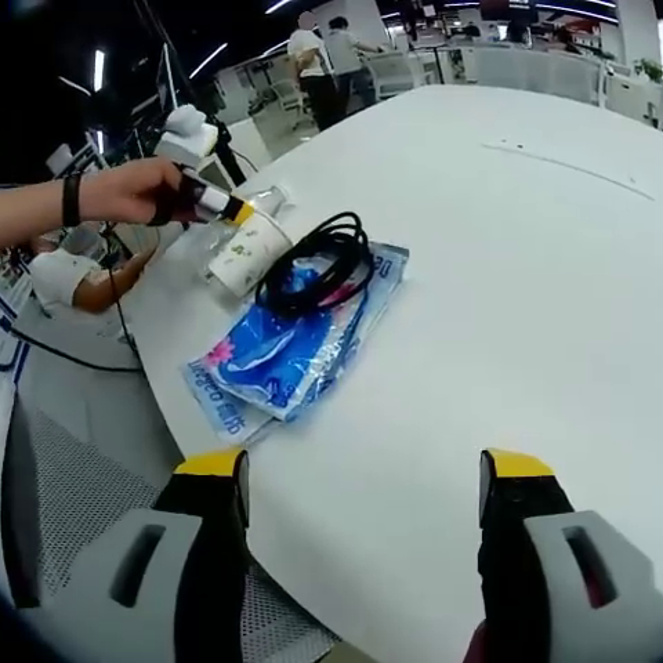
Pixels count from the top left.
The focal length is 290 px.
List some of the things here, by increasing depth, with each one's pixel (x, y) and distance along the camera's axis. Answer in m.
- blue plastic wipes package: [268, 368]; 0.207 m
- coiled black cable: [343, 239]; 0.258 m
- white paper cup: [260, 241]; 0.277 m
- white office chair: [289, 98]; 3.511 m

